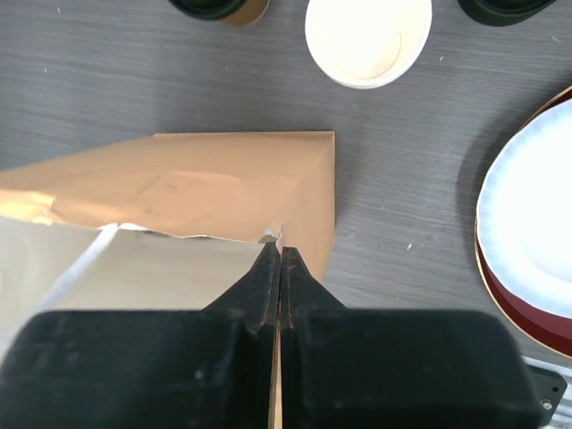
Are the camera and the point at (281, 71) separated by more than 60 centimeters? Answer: no
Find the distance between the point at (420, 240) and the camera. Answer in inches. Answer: I'd say 15.2 inches.
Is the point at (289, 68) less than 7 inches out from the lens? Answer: no
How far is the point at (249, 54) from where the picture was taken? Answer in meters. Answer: The depth is 0.373 meters.
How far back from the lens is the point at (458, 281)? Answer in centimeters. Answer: 38.7 centimeters or so.
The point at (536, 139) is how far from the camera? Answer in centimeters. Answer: The camera is 30.4 centimeters from the point at (536, 139).
